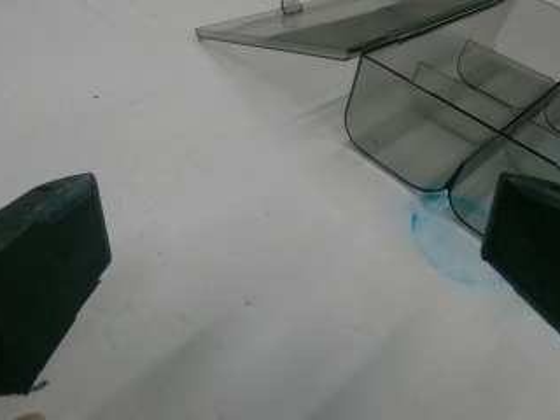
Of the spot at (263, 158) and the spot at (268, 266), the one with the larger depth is the spot at (263, 158).
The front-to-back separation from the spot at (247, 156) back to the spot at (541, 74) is 4.2 in.
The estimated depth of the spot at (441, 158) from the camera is 6.3 in.
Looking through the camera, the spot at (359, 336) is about 5.0 in away.
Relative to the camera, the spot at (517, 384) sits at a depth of 4.9 in.
